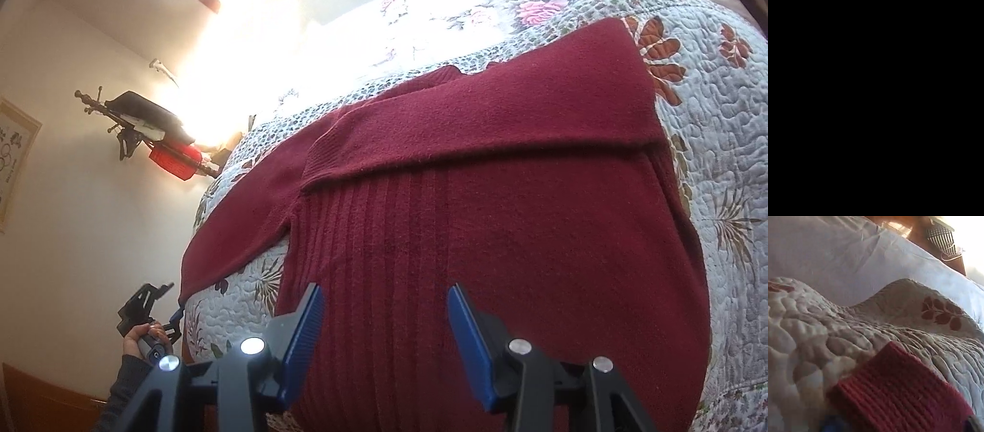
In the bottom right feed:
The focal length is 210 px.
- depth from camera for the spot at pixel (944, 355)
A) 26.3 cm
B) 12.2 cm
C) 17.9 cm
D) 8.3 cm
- C
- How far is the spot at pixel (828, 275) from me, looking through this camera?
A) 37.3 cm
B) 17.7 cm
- A
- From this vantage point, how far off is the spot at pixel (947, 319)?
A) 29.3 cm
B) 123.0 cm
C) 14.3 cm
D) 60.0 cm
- A
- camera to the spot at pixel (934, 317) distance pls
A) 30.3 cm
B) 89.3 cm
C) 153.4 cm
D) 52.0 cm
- A
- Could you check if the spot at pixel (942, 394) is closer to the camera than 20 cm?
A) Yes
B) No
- A
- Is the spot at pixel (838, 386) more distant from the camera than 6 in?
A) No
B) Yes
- A
